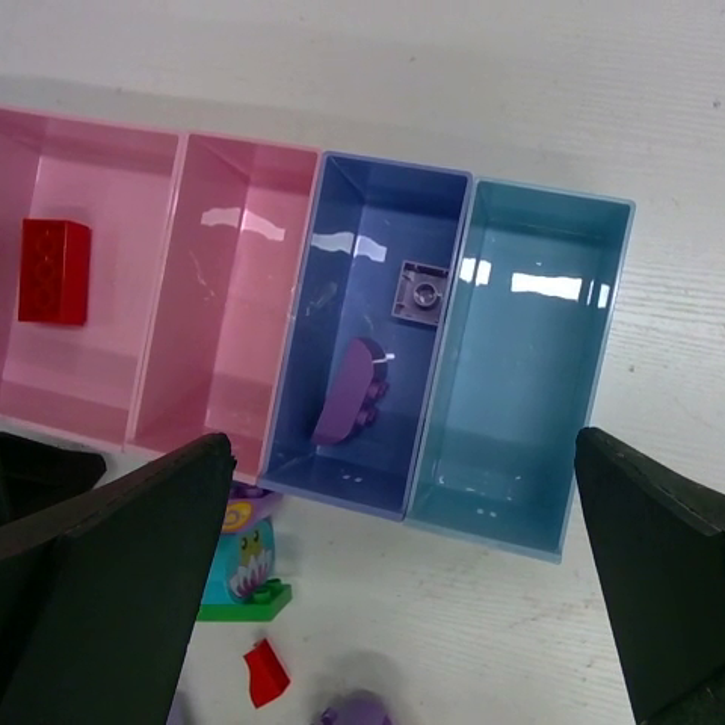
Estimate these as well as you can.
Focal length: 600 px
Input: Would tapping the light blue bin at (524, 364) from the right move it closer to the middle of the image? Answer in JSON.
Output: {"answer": "yes"}
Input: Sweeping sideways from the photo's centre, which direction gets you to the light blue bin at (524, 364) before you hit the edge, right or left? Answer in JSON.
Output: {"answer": "right"}
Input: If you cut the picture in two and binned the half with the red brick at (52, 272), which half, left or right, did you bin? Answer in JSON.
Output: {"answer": "left"}
